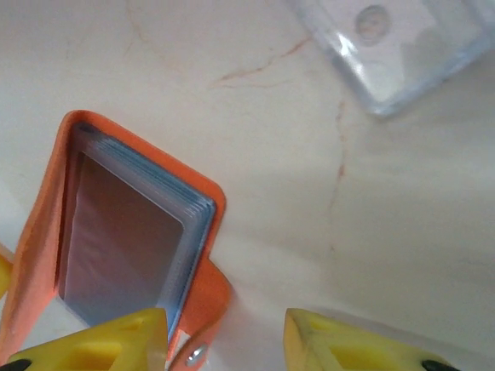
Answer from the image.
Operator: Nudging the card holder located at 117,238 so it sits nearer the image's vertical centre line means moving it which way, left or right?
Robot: Right
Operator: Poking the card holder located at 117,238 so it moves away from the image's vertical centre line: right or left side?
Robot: Right
